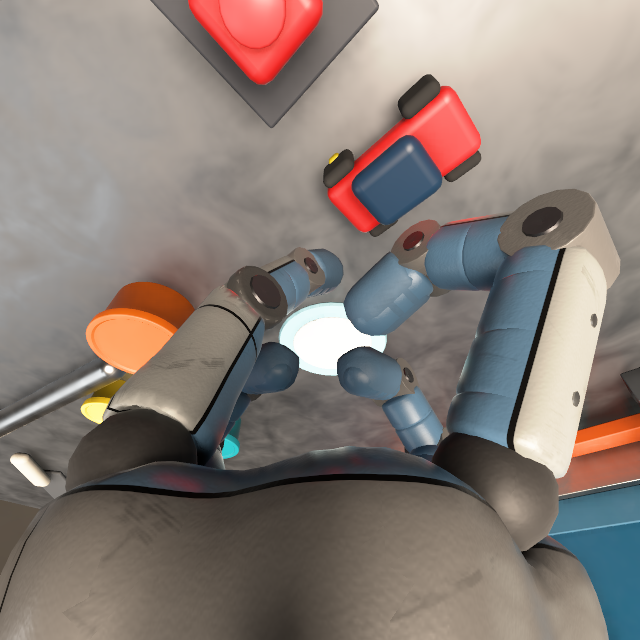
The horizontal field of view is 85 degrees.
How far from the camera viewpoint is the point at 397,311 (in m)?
0.084

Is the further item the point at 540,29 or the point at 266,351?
the point at 540,29

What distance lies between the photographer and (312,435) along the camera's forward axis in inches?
22.45

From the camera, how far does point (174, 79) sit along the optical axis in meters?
0.227

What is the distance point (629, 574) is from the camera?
41.3cm

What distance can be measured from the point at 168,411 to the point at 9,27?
0.300 metres

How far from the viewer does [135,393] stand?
0.049 metres

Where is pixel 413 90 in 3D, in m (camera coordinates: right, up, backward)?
(0.058, 0.142, -0.216)

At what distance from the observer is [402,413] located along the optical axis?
0.115 meters

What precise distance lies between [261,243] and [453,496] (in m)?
0.301

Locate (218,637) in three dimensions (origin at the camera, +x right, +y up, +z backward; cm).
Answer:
(-0.8, -2.5, -2.7)

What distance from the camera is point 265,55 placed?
15.8 centimetres

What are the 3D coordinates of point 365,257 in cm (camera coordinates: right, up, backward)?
(4.2, 5.7, -32.1)

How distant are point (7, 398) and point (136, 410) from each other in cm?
64.6

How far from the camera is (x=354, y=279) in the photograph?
33.9cm

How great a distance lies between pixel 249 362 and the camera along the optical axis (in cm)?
6.7

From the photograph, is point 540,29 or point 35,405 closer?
point 540,29

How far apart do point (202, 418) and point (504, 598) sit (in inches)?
1.58

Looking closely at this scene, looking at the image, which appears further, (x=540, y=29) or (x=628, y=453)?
(x=628, y=453)

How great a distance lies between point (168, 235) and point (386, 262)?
27.9 centimetres

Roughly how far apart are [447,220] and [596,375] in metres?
0.317

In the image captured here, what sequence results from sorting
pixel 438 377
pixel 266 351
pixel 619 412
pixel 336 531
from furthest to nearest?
pixel 619 412 → pixel 438 377 → pixel 266 351 → pixel 336 531

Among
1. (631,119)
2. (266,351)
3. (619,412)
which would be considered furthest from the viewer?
(619,412)
